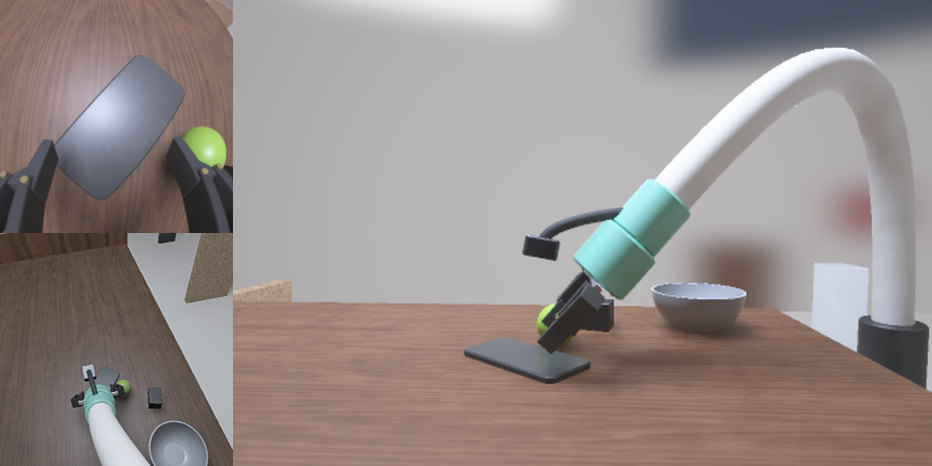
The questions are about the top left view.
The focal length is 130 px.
Q1. Is it more than 0.3 m from the camera to point x=179, y=49?
A1. no

Q2. the depth at the phone at x=119, y=128, in m? No need to be exact.
A2. ~0.12 m

Q3. Straight-line distance, the ball at x=206, y=145 to the phone at x=119, y=128, in m? No need to be exact.
A3. ~0.08 m

Q4. Looking at this photo, would you say the ball at x=206, y=145 is nearer to the camera than point x=182, y=62?
A4. yes

Q5. I want to know how far point x=155, y=30 is from the camera. In m, please. No need to be exact.
A5. ~0.16 m

